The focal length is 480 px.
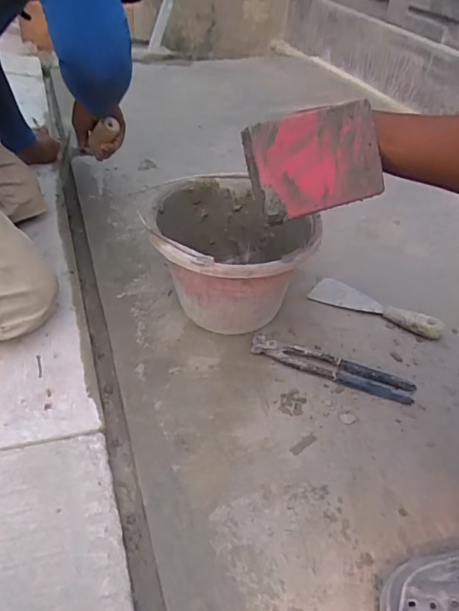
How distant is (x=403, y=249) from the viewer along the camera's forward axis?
36.70 inches

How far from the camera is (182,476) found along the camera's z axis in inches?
21.38

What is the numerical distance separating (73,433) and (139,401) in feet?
0.29

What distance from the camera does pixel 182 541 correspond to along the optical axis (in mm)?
492

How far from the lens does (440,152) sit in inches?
18.69

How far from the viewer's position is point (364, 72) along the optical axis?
5.731ft

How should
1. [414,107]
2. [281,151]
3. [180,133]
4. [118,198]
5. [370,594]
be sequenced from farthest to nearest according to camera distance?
[414,107], [180,133], [118,198], [370,594], [281,151]

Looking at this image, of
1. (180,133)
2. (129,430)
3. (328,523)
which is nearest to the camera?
(328,523)

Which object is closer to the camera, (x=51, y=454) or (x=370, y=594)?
(x=370, y=594)

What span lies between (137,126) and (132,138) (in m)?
0.04

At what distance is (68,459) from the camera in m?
0.55

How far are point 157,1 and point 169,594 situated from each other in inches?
69.53

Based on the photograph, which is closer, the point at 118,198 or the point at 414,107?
the point at 118,198

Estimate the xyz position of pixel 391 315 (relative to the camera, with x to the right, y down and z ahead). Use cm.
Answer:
(25.2, 1.6, 74.3)

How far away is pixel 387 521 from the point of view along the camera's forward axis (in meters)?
0.51

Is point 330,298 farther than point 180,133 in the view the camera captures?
No

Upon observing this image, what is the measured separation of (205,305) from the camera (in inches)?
26.15

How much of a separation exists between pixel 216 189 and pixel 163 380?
0.31 meters

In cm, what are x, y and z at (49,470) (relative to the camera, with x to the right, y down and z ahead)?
(-20.2, 18.6, 53.9)

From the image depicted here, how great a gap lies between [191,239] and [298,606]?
52.6 cm

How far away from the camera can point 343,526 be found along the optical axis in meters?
0.51

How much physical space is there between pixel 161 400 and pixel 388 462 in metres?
0.29

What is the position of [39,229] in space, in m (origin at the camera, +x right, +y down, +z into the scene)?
(-0.340, -0.136, 0.855)
